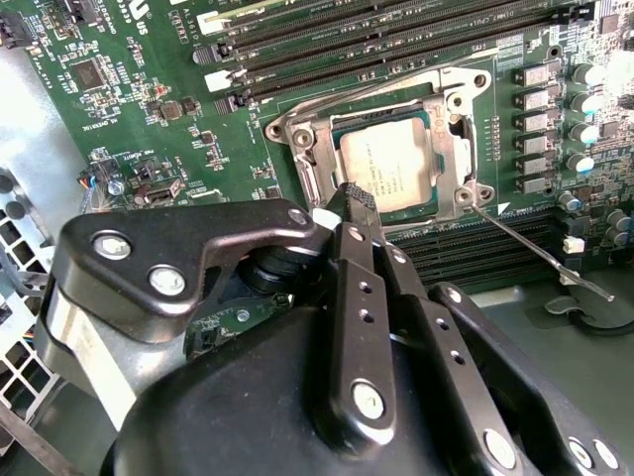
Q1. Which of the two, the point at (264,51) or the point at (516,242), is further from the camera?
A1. the point at (516,242)

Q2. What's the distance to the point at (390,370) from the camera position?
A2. 7.3 cm

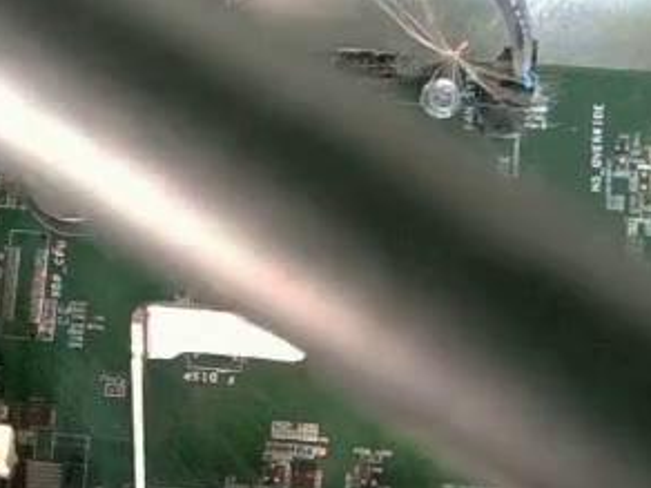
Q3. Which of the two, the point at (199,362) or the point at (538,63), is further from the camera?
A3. the point at (538,63)

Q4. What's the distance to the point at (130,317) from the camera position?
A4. 16.8 cm

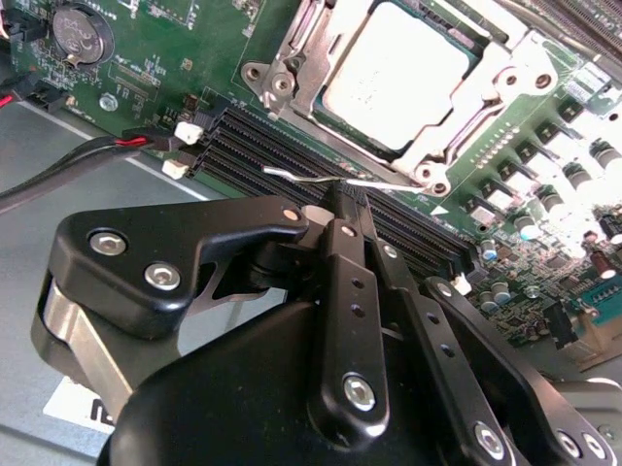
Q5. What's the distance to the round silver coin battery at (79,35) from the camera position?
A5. 14.9 cm

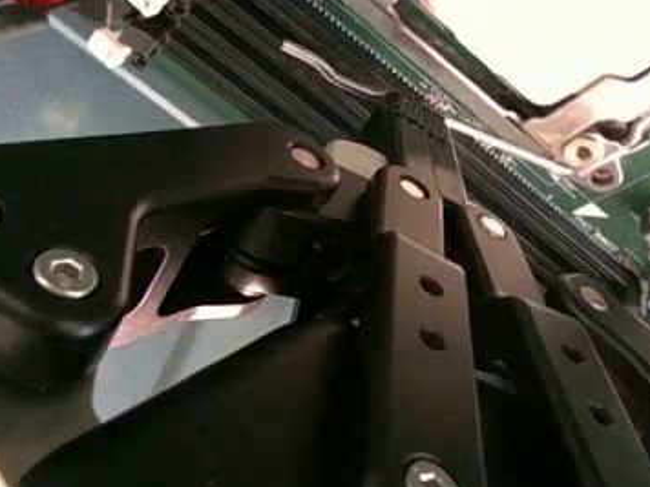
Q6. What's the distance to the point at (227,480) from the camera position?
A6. 6.6 cm

